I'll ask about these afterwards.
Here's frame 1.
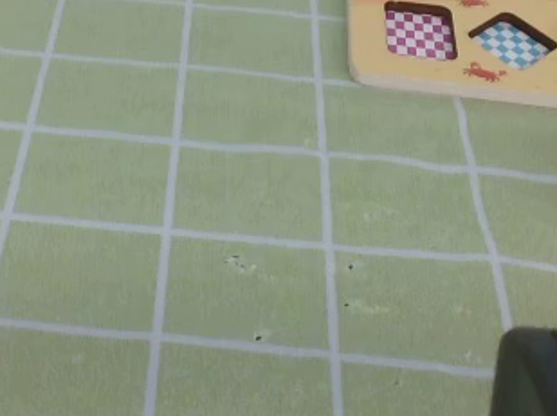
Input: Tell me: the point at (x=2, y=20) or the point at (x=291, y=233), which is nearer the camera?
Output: The point at (x=291, y=233).
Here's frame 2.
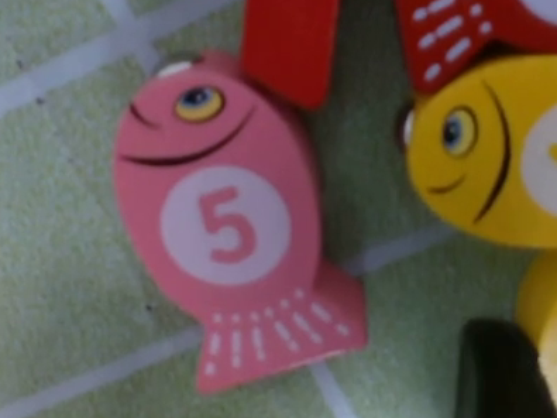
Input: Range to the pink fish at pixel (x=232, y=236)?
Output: Approx. 0.094m.
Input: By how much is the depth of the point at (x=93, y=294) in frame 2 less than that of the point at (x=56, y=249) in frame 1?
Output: 0.215m.
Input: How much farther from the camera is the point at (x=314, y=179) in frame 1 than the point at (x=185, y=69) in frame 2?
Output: 0.277m.
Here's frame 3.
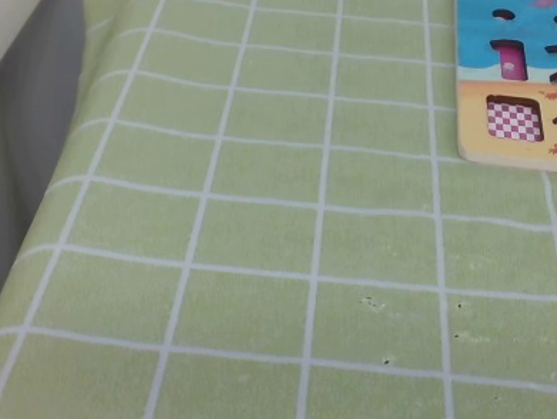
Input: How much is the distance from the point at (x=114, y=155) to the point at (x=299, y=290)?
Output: Approx. 0.115m.
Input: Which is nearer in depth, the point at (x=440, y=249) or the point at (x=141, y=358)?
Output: The point at (x=141, y=358).
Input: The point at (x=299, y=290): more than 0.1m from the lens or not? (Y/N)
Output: Y.
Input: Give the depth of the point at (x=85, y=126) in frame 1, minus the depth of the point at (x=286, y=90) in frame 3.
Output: -0.069m.
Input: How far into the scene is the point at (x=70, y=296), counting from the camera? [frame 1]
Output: Approx. 0.316m.
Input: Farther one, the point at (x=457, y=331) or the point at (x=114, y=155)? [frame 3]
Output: The point at (x=114, y=155).
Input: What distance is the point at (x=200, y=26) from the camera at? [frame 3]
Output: Approx. 0.484m.
